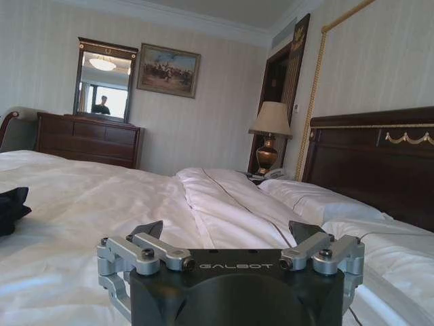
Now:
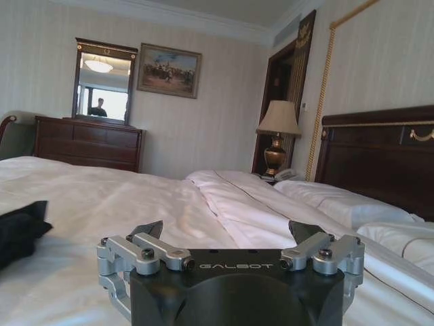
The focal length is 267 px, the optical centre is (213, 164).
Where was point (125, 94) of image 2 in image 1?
[126, 93]
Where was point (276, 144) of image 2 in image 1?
[268, 144]
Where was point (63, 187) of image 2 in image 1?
[52, 179]
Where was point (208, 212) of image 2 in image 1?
[183, 205]
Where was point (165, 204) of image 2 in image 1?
[144, 196]
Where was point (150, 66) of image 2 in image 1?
[150, 65]
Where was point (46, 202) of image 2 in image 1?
[27, 189]
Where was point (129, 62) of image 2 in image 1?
[129, 61]
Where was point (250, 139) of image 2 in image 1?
[246, 139]
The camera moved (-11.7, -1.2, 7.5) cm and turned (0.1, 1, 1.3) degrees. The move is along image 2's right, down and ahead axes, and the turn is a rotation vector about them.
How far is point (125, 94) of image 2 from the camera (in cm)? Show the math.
In image 1: (126, 93)
Lens distortion: small
Without the rotation = (126, 93) rotated by (-0.1, -1, -1.3) degrees = (119, 95)
Parallax in x = 119 − 125 = -6 px, too small to triangulate
Depth by eye ≈ 346.4 cm
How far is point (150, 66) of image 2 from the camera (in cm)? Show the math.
In image 1: (150, 65)
Lens distortion: small
Without the rotation = (150, 65) rotated by (-0.1, -1, -1.3) degrees = (143, 67)
Parallax in x = 143 − 150 = -7 px, too small to triangulate
Depth by eye ≈ 349.7 cm
